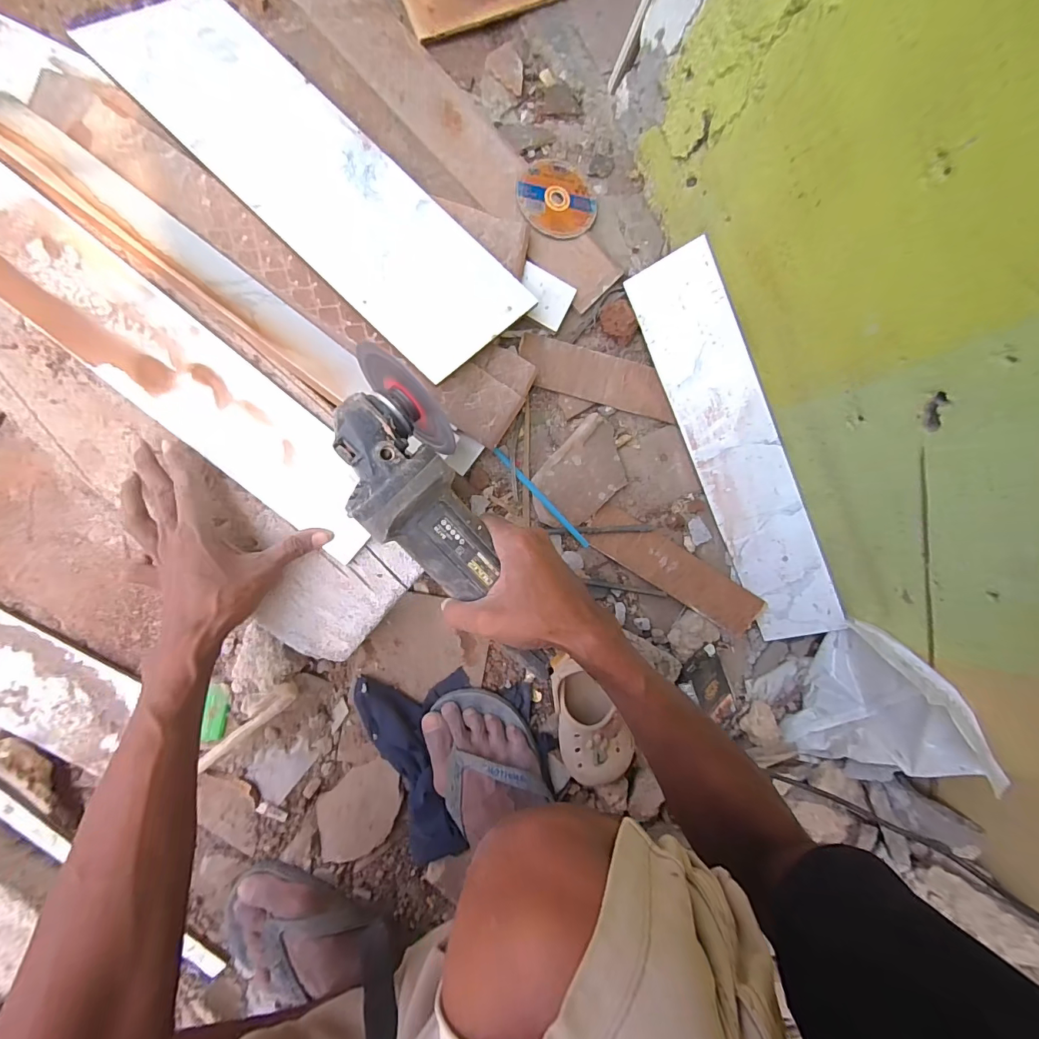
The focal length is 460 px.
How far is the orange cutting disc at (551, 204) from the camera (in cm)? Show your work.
Opposite edges: (517, 200), (596, 201)
Real span ≈ 9.7 cm
Span in the image = √((596 - 517)² + (201 - 200)²) = 79 px
Distance = focal length × real span / span in the image = 460 × 9.7 / 79 = 56.5 cm
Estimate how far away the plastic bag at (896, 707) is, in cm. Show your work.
Opposite edges: (782, 730), (1009, 780)
Real span ≈ 26.6 cm
Span in the image = √((1009 - 782)² + (780 - 730)²) = 232 px
Distance = focal length × real span / span in the image = 460 × 26.6 / 232 = 52.7 cm
